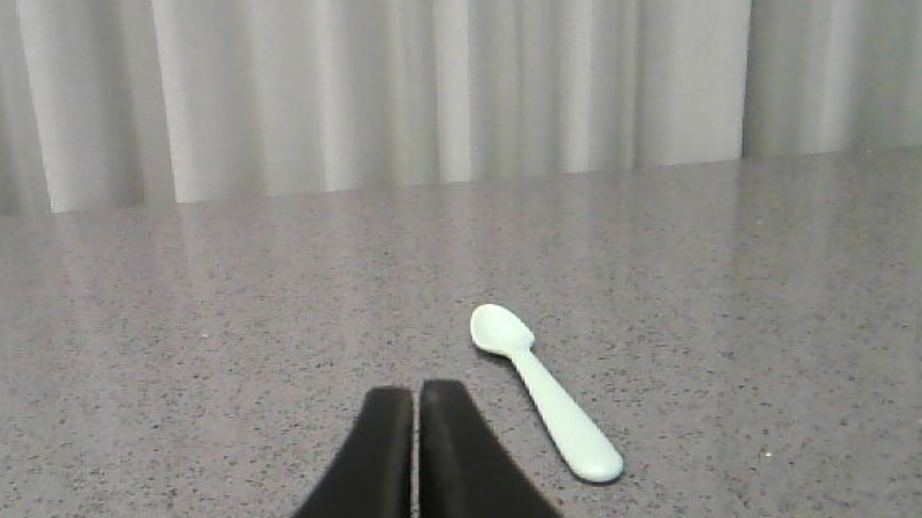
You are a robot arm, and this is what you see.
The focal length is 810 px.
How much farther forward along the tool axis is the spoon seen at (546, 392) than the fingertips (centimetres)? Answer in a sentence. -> The forward distance from the fingertips along the approach axis to the spoon seen at (546, 392) is 21.9 centimetres.
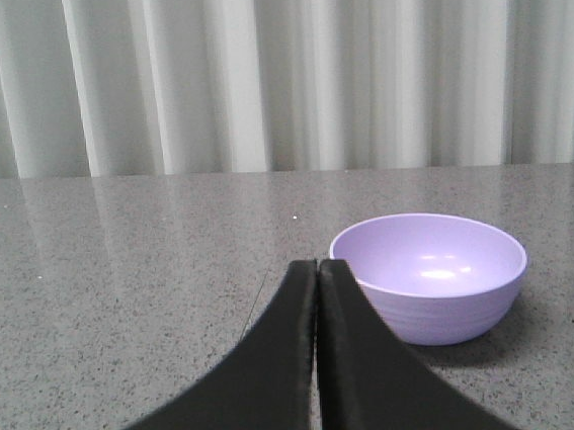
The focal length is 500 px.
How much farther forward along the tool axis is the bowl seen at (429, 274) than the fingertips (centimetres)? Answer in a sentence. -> The forward distance from the fingertips along the approach axis to the bowl seen at (429, 274) is 23.5 centimetres.
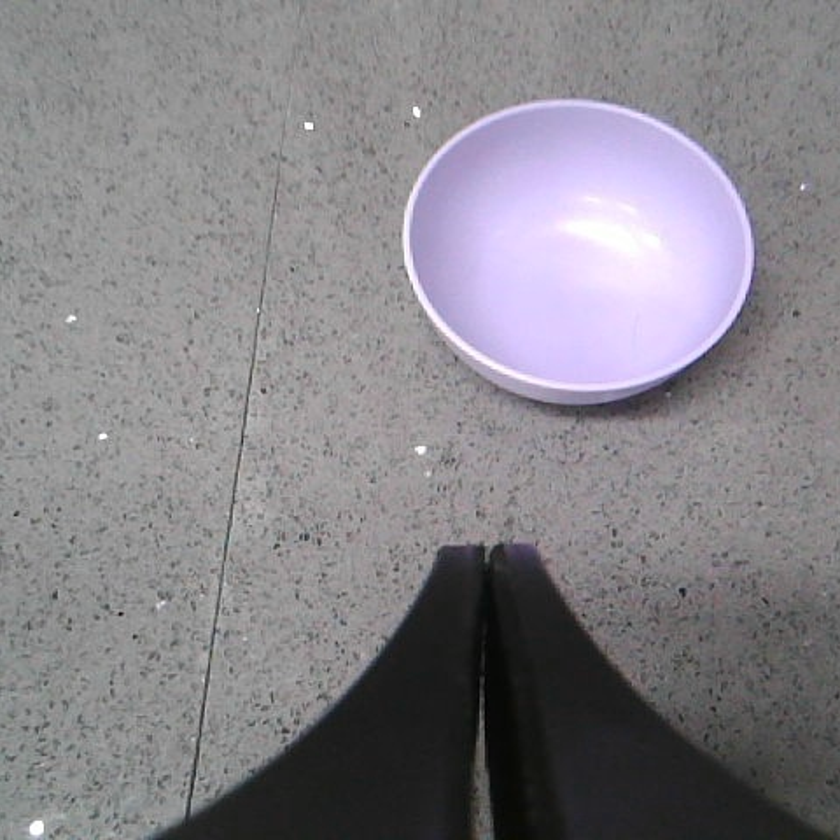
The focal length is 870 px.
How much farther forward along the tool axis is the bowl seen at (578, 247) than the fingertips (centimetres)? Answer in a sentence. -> The forward distance from the fingertips along the approach axis to the bowl seen at (578, 247) is 27.3 centimetres.
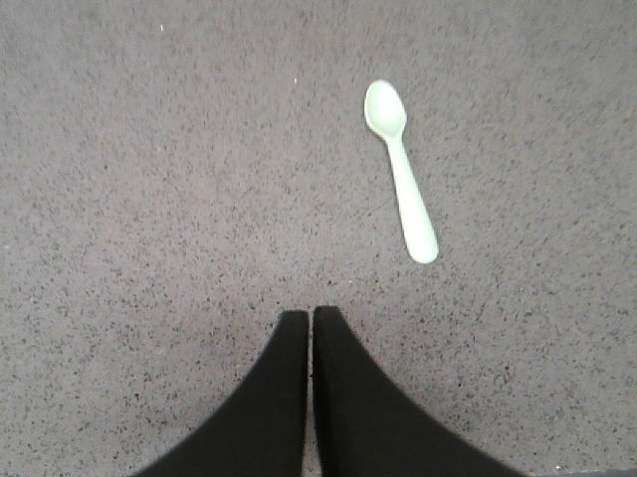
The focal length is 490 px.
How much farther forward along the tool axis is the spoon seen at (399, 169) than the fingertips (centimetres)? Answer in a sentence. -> The forward distance from the fingertips along the approach axis to the spoon seen at (399, 169) is 25.9 centimetres.
